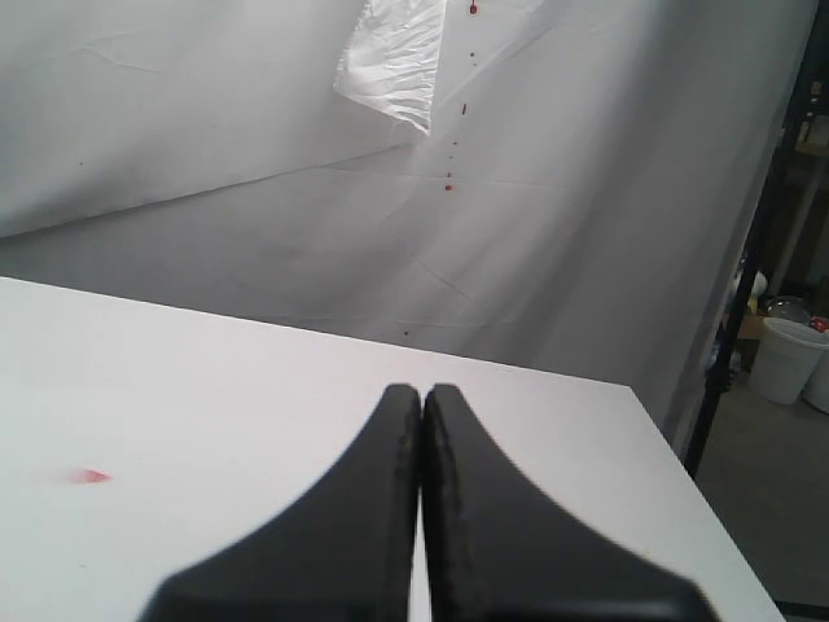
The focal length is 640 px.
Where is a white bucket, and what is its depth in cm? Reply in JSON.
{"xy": [789, 357], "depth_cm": 184.6}
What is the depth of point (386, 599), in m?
0.05
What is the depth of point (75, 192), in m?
0.91
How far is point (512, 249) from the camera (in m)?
0.98
